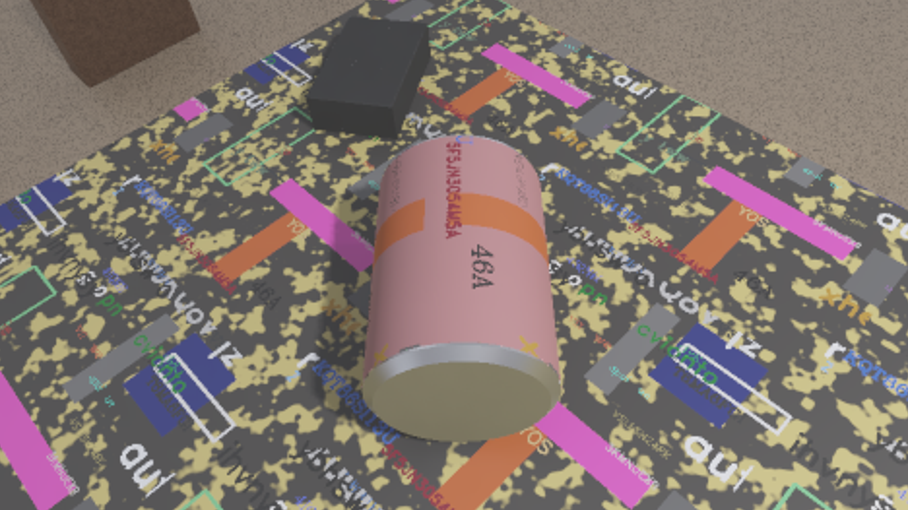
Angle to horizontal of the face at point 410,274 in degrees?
Roughly 28°
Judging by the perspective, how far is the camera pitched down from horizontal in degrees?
Roughly 52°
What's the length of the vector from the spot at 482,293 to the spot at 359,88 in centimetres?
Roughly 19.4 cm
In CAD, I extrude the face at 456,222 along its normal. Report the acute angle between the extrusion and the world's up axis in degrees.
Roughly 1°
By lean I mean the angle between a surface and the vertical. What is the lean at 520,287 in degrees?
Roughly 50°
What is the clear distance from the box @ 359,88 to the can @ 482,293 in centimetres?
Roughly 7.5 cm
